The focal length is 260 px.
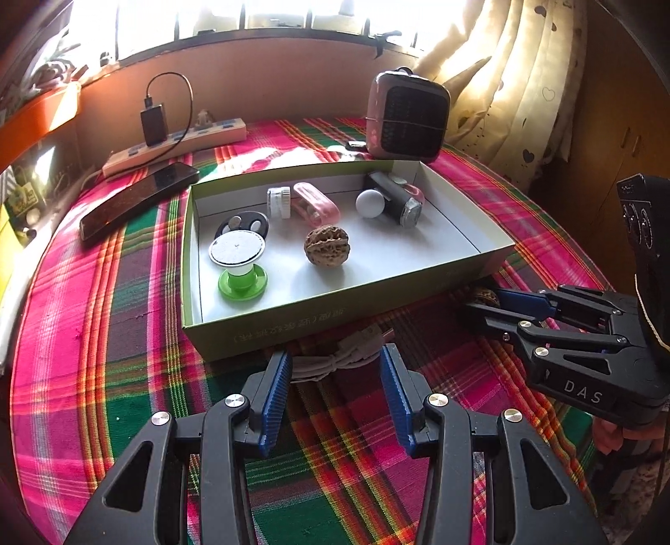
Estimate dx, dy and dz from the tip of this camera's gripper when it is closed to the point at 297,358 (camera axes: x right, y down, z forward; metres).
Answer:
(-0.020, 0.005, 0.004)

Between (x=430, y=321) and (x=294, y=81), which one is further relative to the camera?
(x=294, y=81)

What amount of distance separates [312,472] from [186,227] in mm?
167

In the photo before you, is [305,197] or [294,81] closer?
[305,197]

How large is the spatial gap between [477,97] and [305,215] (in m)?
0.670

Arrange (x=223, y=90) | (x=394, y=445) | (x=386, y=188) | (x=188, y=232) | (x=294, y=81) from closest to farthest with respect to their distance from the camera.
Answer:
(x=394, y=445) < (x=188, y=232) < (x=386, y=188) < (x=223, y=90) < (x=294, y=81)

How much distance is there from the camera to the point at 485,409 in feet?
0.411

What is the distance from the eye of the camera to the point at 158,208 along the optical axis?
0.219 metres

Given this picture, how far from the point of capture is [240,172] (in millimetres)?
274

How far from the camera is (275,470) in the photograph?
99 millimetres

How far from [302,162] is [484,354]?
0.289 m

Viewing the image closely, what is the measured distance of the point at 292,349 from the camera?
5.60 inches

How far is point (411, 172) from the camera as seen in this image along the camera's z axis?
265 millimetres

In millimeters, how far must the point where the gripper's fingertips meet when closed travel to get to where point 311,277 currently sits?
62

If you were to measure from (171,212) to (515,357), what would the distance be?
329mm

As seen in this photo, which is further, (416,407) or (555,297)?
(555,297)

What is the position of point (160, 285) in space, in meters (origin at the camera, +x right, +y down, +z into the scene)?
(-0.129, 0.001, 0.160)

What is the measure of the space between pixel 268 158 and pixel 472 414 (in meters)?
0.341

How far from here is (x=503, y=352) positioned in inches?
6.00

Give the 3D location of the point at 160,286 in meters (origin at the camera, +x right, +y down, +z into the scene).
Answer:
(-0.128, 0.002, 0.159)

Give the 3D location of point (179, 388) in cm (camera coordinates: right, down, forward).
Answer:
(-8.7, 5.8, 11.7)

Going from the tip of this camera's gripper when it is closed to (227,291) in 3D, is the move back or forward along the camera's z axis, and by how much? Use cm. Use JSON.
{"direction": "forward", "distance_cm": 2.3}

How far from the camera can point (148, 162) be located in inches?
11.53

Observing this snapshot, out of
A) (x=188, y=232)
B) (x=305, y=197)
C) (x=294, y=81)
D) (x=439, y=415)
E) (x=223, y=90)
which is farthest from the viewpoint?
(x=294, y=81)

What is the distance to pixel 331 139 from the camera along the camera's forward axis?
382mm

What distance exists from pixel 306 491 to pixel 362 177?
0.264 m

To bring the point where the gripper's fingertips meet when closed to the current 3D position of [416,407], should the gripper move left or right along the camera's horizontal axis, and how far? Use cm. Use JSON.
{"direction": "right", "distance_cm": 2.7}
